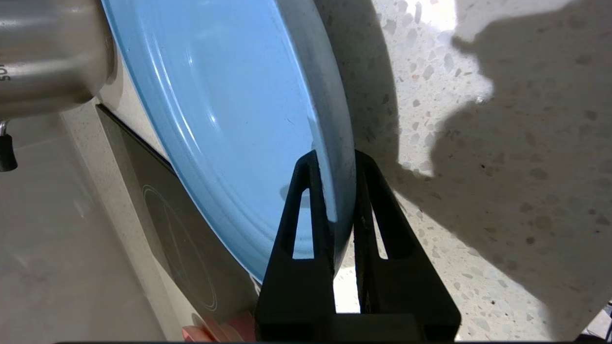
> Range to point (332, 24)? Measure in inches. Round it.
5 in.
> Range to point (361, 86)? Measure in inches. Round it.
5 in.
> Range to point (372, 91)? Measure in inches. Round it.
5 in.
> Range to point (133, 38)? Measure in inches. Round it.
9 in.
